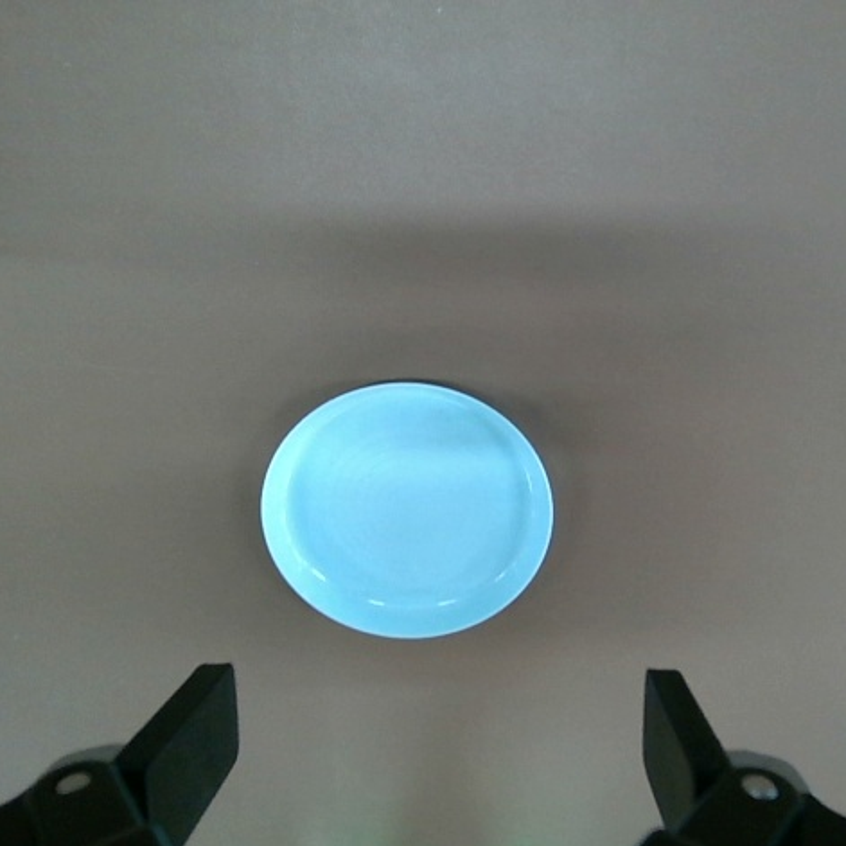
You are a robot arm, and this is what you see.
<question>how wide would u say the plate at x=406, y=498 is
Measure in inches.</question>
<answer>7.4 inches, roughly.</answer>
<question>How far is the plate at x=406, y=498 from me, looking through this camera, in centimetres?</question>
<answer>It's roughly 46.2 centimetres from the lens.</answer>
